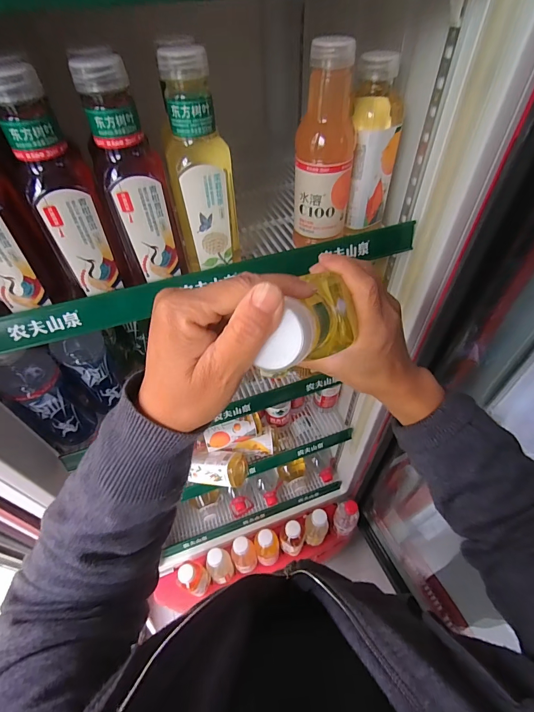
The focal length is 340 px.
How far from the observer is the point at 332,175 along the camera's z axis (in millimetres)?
362

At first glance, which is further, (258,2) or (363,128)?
(258,2)

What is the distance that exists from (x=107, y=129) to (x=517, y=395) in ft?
4.752

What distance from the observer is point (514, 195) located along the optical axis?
1.031 feet

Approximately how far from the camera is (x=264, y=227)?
49.3 cm

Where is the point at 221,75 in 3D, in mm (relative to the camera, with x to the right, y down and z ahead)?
(-85, -526, 644)

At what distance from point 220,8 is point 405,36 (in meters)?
0.386

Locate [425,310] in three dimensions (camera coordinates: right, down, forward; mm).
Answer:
(229, -66, 497)

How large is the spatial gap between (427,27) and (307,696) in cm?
57.3

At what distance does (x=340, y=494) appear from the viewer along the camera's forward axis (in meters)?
1.095

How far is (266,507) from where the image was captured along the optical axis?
1021 mm

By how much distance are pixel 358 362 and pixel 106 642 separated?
0.265 meters

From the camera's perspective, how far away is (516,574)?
10.56 inches

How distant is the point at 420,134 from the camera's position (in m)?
0.395

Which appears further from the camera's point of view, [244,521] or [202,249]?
[244,521]

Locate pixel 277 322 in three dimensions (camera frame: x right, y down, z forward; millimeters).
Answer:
(5, -17, 172)

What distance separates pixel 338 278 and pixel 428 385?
0.133 m

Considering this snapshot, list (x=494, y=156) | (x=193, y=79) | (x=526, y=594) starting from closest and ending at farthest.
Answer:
1. (x=526, y=594)
2. (x=193, y=79)
3. (x=494, y=156)

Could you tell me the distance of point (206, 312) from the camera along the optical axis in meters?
0.178

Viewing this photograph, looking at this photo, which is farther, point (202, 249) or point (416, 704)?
point (202, 249)

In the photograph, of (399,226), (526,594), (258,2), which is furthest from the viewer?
(258,2)

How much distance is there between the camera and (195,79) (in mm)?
286

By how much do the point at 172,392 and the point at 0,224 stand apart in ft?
0.785
